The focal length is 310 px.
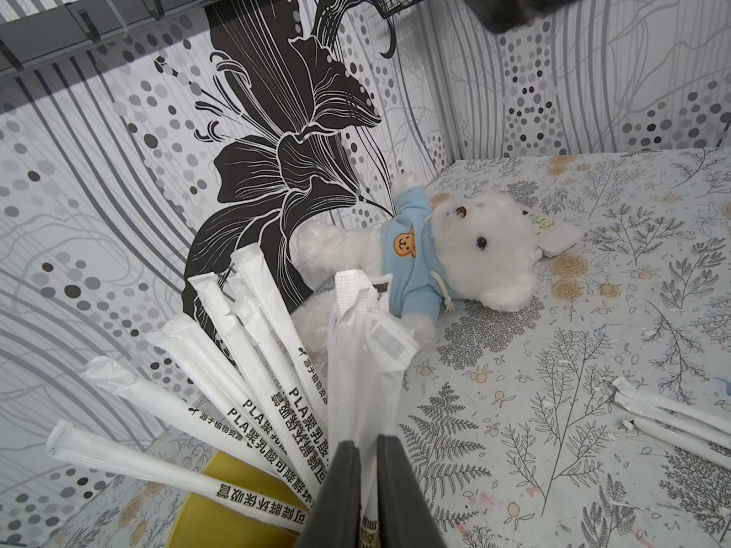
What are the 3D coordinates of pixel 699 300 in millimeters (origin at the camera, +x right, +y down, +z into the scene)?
(316, 24, 293)

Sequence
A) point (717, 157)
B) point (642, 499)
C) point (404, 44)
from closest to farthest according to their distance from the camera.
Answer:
point (642, 499) < point (717, 157) < point (404, 44)

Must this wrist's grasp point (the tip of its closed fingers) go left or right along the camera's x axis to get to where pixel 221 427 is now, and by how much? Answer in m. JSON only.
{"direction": "left", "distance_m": 0.083}

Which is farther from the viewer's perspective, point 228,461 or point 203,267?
point 203,267

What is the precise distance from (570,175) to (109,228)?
686mm

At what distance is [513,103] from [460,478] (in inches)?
25.26

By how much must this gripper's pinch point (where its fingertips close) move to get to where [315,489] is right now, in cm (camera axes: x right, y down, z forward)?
(-2.8, 6.0, 7.5)

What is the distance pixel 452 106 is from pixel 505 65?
0.136 metres

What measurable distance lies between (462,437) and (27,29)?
0.542 meters

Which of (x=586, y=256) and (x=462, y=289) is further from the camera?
(x=586, y=256)

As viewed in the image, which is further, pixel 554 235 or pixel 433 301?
pixel 554 235

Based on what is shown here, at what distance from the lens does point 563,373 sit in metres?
0.291

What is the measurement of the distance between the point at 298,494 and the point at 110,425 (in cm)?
41.6

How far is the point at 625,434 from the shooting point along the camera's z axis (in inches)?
9.46

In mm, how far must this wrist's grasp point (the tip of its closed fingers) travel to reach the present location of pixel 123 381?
140

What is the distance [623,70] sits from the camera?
1.613 ft

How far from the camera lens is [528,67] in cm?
57.3

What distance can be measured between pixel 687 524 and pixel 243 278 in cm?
30.6

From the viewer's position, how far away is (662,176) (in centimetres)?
43.5

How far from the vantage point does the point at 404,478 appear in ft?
0.242

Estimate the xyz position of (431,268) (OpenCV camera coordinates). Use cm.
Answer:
(7.7, -0.5, 36.2)

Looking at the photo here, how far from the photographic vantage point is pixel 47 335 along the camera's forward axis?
1.231 ft

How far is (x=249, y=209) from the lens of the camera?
49.9 cm

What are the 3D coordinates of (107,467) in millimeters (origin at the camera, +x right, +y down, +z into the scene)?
(-127, 89, 151)

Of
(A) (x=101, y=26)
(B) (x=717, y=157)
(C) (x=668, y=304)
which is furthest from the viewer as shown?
(B) (x=717, y=157)

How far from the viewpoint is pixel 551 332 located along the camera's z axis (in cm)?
32.5

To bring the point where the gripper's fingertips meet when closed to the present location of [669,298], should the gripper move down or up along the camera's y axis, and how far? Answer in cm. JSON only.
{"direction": "up", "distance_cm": 2.8}
